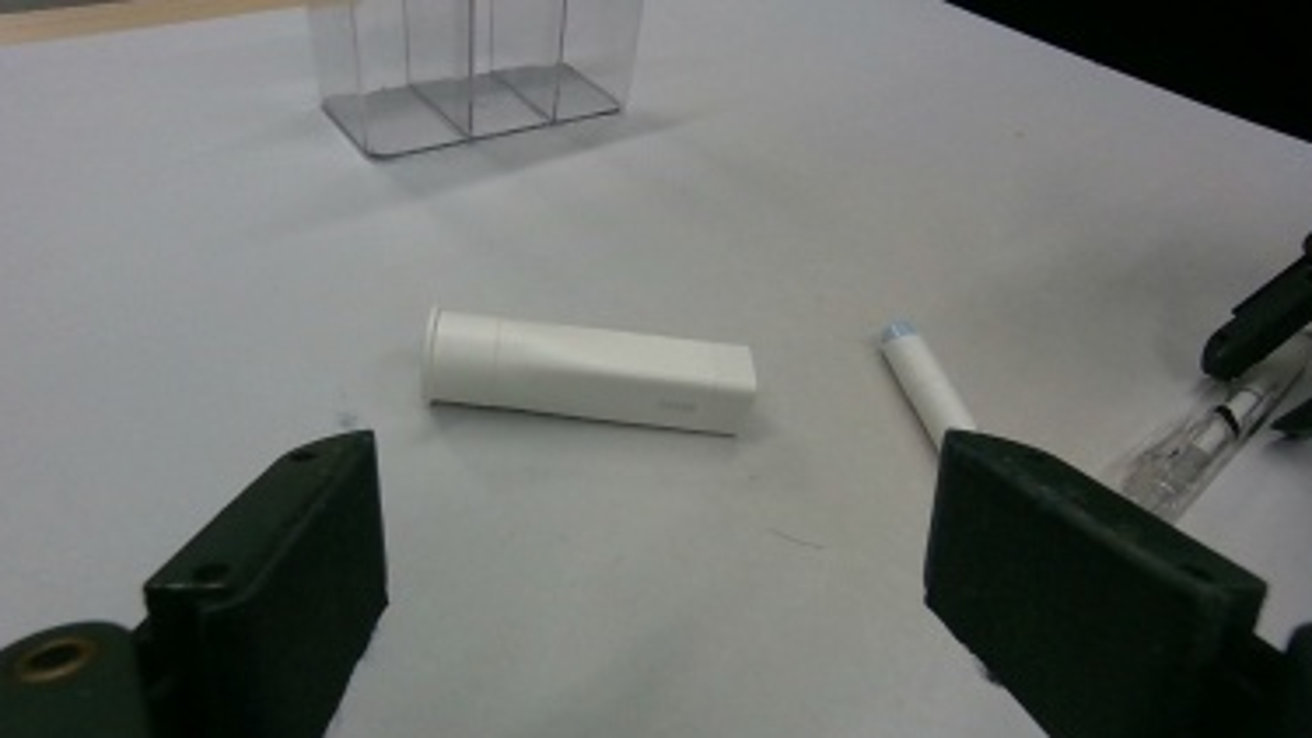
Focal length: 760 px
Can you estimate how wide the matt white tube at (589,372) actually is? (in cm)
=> 2.4 cm
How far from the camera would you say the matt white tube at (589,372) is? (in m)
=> 0.199 m
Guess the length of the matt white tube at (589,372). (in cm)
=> 8.7 cm
